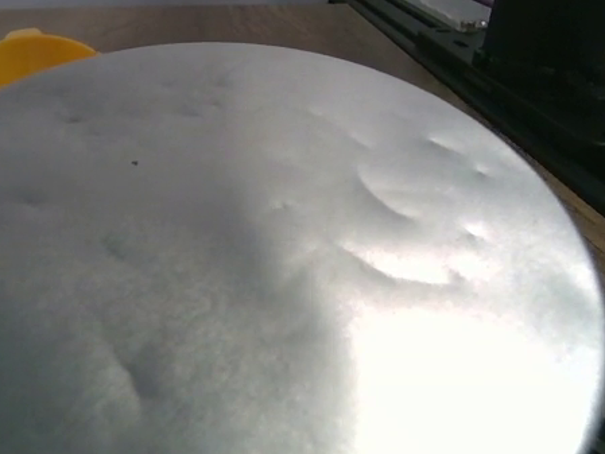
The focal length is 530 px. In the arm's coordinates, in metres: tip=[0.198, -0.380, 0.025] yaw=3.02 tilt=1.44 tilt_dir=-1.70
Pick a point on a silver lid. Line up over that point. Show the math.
Silver lid: pixel (208, 290)
Where the gripper would land: (234, 409)
Gap right in the picture ≈ -0.004 m
Gap up in the picture ≈ -0.020 m (measured in the arm's xy plane; from this camera angle, the point appears above the landing spot)
Picture right, in the arm's axes = (cos(yaw), sin(yaw)) = (cos(3.02), sin(3.02)) = (-0.993, 0.121)
Picture up, in the arm's axes = (-sin(yaw), cos(yaw)) = (-0.121, -0.993)
Move = gap right · picture right + gap up · picture up = -0.004 · (-0.993, 0.121) + (-0.020) · (-0.121, -0.993) = (0.006, 0.019) m
Goal = tip + move = (0.198, -0.380) + (0.006, 0.019) = (0.204, -0.361) m
Distance to move = √(0.006² + 0.019²) = 0.01992 m
Already lined up (within 0.02 m)? 0.01992 < 0.02, so yes
